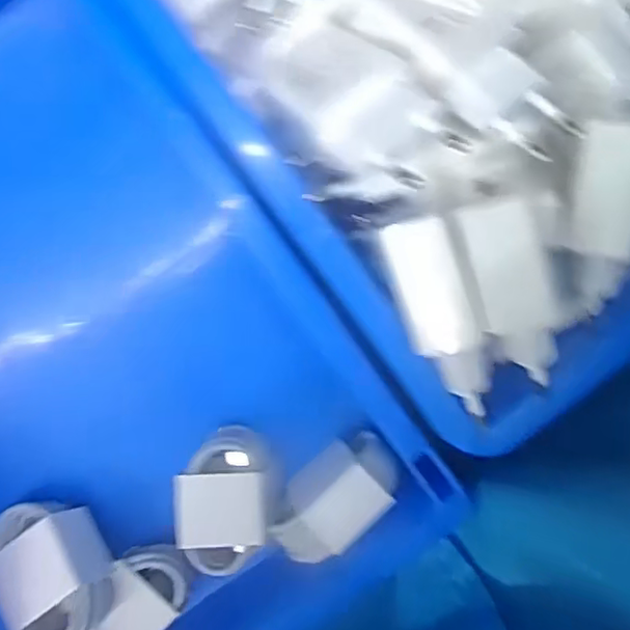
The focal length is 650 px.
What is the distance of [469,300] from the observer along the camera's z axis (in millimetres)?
221

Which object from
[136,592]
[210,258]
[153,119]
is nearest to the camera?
[136,592]

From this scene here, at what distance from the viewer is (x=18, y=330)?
0.345m

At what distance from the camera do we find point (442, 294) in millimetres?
221

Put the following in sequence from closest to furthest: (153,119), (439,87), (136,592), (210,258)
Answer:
1. (439,87)
2. (136,592)
3. (153,119)
4. (210,258)

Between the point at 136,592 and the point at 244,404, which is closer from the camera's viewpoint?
the point at 136,592

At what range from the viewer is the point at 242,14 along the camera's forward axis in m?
0.228

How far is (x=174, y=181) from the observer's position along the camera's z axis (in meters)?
0.356

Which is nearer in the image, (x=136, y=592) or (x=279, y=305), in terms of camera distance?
(x=136, y=592)

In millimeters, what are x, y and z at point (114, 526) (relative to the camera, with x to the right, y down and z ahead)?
(-101, 107, 320)

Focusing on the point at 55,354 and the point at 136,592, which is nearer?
the point at 136,592

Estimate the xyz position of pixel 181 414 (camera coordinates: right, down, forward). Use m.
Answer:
(-0.078, 0.058, 0.372)

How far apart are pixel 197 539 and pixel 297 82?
20.5 cm

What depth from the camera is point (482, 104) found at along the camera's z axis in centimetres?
21.3

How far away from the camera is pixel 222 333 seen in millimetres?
382

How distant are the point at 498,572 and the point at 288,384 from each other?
15.4cm

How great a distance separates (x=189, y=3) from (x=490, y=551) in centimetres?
24.8

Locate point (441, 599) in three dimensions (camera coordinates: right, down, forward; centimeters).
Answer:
(5.4, 12.2, 28.6)

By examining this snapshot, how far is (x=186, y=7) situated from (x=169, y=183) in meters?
0.132

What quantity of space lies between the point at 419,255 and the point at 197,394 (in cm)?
20.4

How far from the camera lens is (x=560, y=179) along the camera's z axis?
225mm

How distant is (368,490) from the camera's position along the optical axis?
0.288 meters

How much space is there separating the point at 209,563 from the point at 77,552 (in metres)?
0.060
